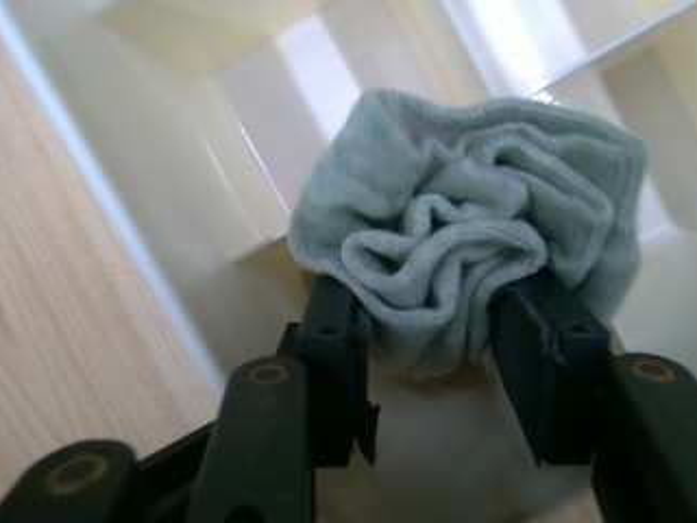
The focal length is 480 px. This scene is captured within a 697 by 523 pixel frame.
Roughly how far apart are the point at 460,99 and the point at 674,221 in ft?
0.243

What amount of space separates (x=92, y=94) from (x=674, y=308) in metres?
0.159

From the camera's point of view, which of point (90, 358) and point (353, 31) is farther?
point (90, 358)

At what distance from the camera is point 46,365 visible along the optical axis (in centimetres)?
16.2

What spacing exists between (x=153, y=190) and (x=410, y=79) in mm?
85

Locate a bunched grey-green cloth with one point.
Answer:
(473, 229)

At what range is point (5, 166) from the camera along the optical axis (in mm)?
157

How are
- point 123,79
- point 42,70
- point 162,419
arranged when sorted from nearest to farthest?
point 42,70 < point 123,79 < point 162,419

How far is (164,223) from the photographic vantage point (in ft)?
0.281

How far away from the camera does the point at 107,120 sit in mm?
84

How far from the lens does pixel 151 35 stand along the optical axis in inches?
4.52

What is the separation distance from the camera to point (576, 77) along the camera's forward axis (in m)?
0.127

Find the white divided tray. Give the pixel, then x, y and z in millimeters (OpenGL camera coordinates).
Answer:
(144, 229), at (-31, 5, -77)

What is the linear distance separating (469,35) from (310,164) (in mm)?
60

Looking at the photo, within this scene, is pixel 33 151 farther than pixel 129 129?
Yes

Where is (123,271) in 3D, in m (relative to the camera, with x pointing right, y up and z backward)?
(-0.071, -0.003, -0.156)

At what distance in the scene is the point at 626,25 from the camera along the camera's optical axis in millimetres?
129

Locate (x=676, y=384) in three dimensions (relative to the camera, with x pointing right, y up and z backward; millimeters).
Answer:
(43, -16, -58)

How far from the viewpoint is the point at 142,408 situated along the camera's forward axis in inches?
6.31
